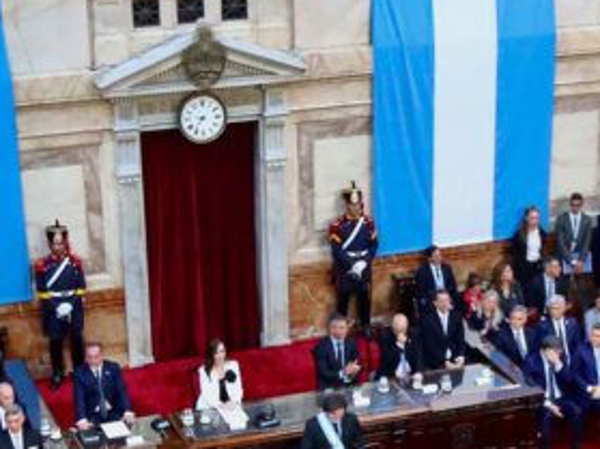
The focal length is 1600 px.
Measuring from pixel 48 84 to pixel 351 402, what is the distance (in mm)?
4617

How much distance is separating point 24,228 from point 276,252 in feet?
9.26

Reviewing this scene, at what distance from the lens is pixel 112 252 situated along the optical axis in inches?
684

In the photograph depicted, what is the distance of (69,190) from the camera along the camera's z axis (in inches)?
671

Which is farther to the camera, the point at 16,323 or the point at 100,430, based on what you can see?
the point at 16,323

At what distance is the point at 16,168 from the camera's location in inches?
656

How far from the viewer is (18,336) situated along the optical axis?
17.3 metres

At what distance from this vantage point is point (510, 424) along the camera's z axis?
49.9ft

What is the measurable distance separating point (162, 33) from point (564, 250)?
5.37 m

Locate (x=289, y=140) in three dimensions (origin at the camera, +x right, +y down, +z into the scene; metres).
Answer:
(-0.12, -0.92, 17.62)

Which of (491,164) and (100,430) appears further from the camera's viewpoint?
(491,164)

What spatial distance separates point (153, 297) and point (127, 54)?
280 centimetres

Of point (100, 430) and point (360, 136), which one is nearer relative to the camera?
point (100, 430)

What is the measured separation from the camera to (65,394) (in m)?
17.2

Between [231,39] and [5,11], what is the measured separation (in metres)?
2.35

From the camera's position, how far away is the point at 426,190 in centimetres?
1826

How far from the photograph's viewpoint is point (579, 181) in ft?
62.3

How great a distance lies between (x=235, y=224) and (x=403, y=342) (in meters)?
2.88

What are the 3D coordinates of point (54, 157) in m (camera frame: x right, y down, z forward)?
(-2.58, -0.70, 16.87)

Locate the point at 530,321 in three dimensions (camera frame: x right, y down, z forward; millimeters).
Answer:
(2601, 1097, 18147)

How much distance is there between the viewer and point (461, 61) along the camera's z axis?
18.0 metres
